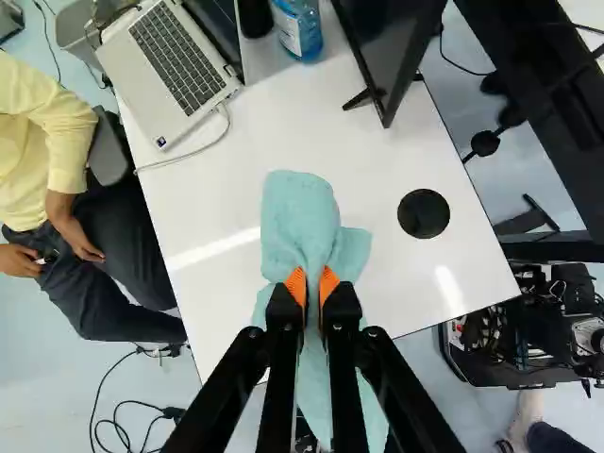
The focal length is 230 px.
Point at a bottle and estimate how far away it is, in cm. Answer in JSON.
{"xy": [296, 16], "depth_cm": 35.2}
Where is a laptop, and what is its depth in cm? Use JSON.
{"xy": [171, 75], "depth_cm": 46.1}
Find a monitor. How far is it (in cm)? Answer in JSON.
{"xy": [389, 32], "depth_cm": 26.0}
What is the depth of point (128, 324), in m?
0.850
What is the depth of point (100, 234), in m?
0.645
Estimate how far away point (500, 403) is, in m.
1.063
